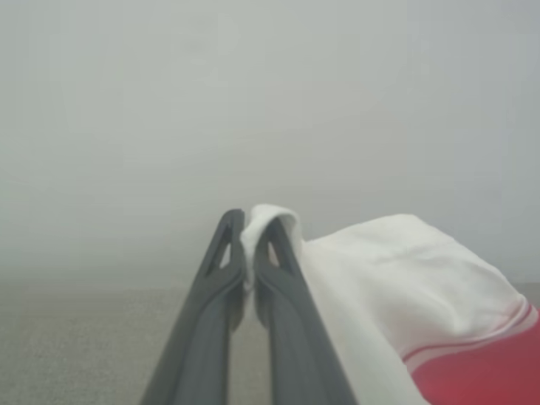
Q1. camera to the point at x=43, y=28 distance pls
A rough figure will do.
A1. 418 millimetres

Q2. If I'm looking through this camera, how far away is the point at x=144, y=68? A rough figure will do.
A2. 456 millimetres

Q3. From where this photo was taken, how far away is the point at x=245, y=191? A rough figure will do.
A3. 560 millimetres

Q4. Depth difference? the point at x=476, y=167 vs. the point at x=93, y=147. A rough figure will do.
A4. 113 millimetres

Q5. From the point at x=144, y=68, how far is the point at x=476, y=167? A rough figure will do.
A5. 540 millimetres

